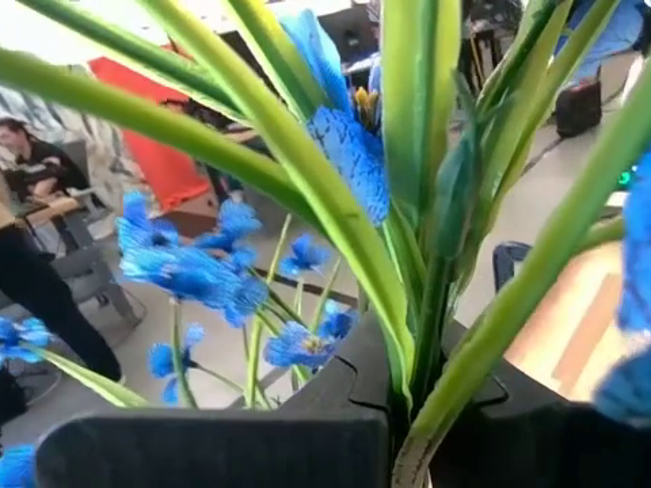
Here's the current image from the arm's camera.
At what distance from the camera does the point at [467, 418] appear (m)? Looks like 0.061 metres.
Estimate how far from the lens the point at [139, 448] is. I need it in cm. Approximately 3.6 centimetres.
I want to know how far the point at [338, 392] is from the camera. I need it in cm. Maybe 6.3 centimetres.
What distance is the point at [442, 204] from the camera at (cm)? About 7.9 centimetres.
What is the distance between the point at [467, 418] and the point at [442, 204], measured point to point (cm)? My estimate is 3.7 centimetres.
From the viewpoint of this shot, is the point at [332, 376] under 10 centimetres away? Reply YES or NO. YES.
